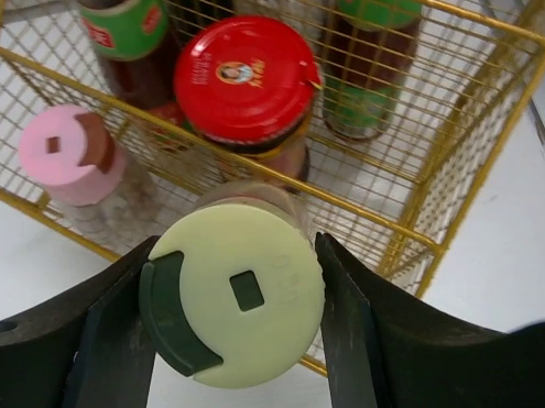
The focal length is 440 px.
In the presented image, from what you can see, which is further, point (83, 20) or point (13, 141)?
point (13, 141)

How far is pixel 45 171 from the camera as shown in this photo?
21.5 cm

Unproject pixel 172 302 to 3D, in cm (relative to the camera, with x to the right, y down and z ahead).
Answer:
(-2.5, 2.5, 10.9)

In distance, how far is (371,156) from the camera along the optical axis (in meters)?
0.35

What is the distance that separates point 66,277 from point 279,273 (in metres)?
0.29

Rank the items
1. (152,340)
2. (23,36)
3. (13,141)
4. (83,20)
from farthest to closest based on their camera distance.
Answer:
(23,36) → (13,141) → (83,20) → (152,340)

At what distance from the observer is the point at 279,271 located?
112mm

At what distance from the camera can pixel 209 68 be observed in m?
0.20

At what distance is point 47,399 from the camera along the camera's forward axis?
0.06 meters

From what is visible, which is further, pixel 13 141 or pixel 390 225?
pixel 13 141

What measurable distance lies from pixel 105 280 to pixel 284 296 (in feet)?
0.14

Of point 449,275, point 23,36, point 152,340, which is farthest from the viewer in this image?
point 23,36

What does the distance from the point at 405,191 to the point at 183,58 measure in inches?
8.70

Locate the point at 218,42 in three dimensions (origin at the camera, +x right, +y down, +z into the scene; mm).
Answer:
(-26, -78, 206)

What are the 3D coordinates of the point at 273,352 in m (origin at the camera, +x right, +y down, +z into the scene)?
(0.000, 0.037, 0.111)

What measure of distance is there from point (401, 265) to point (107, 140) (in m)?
0.18

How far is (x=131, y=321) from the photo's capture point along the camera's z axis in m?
0.10

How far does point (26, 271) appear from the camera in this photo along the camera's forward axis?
35.2 centimetres

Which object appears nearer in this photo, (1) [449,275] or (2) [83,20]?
(2) [83,20]

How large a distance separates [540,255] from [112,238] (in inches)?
12.60

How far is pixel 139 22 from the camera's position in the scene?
0.653 feet

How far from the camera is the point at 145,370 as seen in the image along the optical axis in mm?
117

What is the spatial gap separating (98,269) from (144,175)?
10.4cm
